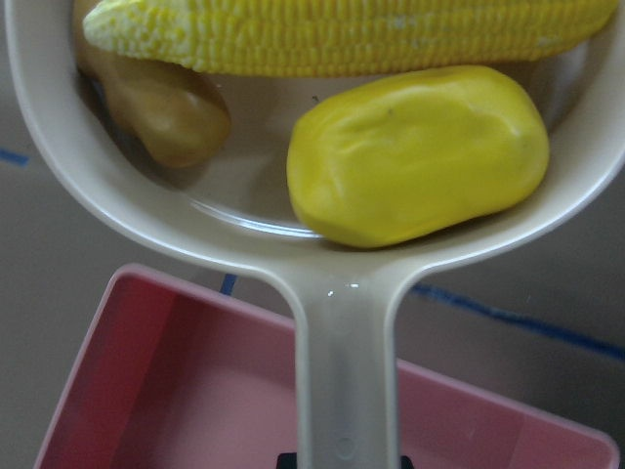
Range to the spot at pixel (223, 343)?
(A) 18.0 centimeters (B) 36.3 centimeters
B
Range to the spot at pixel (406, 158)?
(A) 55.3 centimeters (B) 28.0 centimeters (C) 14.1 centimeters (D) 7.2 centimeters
C
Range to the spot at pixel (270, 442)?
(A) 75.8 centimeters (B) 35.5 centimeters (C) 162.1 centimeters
B
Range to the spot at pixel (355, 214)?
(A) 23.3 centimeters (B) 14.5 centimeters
B
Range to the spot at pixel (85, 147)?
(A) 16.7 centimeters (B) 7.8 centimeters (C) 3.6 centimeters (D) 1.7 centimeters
A
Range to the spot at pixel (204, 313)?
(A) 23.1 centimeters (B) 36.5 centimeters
B
